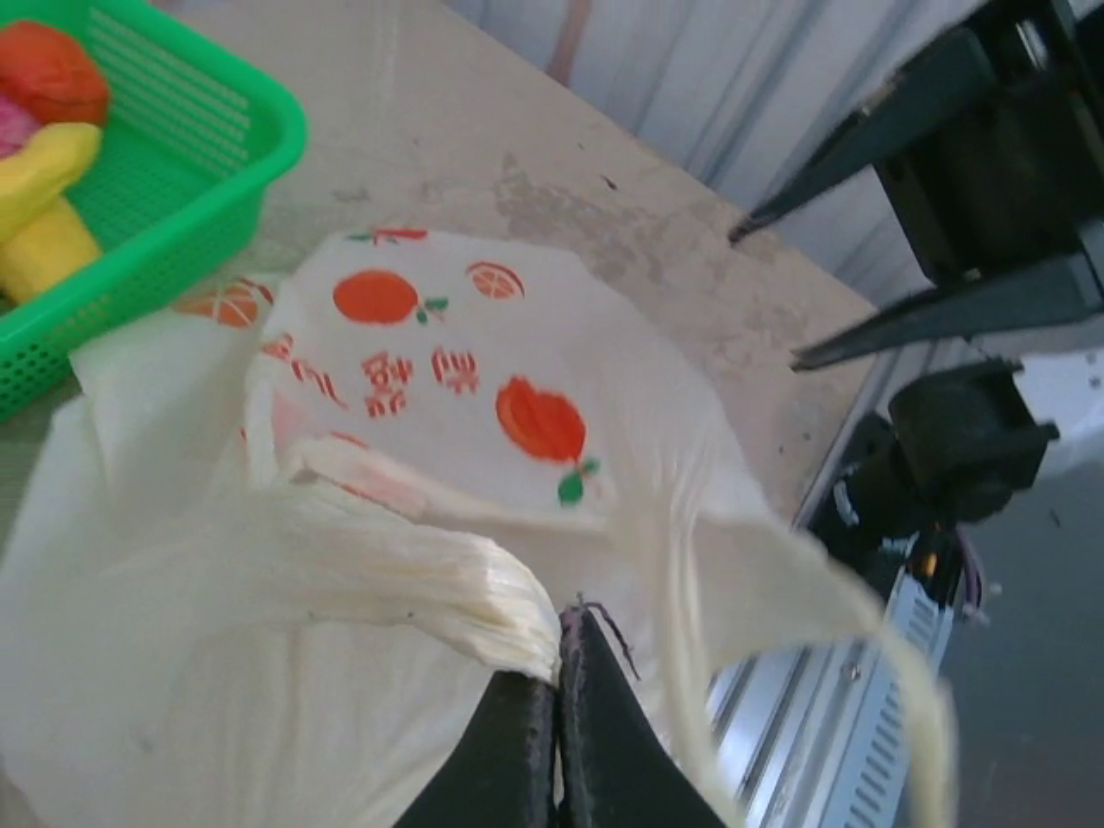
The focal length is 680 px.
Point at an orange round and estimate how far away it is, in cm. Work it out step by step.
Location: (376, 297)
Edge pixels: (333, 296), (418, 296)
Size in the image = 418 - 333 = 85 px
Physical size: about 4.6 cm
Depth = focal length * physical size / size in the image = 680 * 4.6 / 85 = 36.8 cm
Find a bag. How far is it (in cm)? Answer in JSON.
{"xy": [259, 628], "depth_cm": 32.9}
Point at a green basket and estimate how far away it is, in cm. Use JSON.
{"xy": [200, 130], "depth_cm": 48.0}
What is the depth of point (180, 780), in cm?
29.8
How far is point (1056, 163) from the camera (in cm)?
19.9
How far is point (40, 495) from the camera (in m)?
0.30
